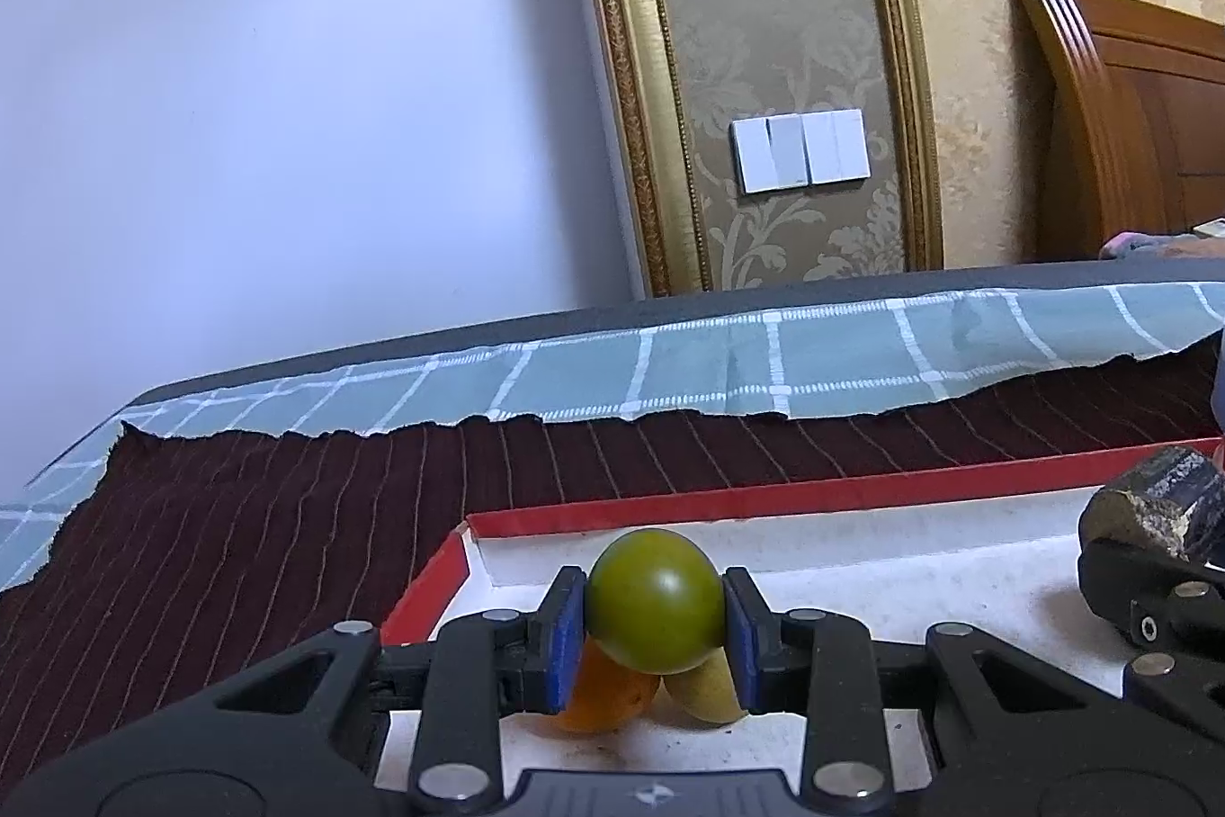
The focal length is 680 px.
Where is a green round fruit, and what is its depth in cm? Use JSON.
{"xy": [651, 596], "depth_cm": 13.6}
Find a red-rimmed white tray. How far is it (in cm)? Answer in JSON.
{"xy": [981, 543], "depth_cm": 22.8}
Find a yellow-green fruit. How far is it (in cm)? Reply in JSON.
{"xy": [701, 689], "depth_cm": 17.6}
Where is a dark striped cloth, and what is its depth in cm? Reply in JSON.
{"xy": [211, 552], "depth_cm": 31.1}
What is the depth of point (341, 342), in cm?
83.8
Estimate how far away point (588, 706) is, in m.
0.178
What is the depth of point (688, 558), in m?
0.142
